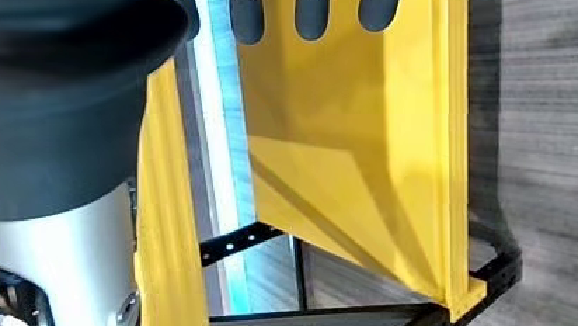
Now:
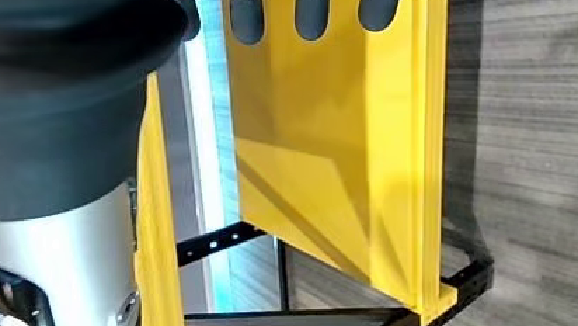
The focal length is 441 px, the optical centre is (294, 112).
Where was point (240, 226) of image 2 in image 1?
[256, 227]
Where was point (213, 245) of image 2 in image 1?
[230, 247]
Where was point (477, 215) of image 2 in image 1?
[503, 205]
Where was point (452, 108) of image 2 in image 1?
[474, 95]
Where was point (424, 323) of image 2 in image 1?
[454, 318]
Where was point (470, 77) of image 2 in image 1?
[491, 63]
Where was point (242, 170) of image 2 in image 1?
[256, 170]
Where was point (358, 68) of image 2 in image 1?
[375, 55]
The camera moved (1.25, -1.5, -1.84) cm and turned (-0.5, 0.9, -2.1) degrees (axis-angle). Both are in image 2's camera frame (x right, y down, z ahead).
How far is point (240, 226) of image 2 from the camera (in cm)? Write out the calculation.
In image 1: (256, 227)
Lens distortion: small
With the camera's turn undone = (256, 227) rotated by (0.5, -0.9, 2.1) degrees = (245, 221)
Shift in x = 245 − 240 = 5 px, too small to triangulate
Estimated depth ≈ 90.5 cm
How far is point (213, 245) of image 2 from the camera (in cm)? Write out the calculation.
In image 1: (230, 247)
Lens distortion: small
With the camera's turn undone = (230, 247) rotated by (0.5, -0.9, 2.1) degrees = (218, 241)
Shift in x = 218 − 213 = 5 px, too small to triangulate
Estimated depth ≈ 86.1 cm
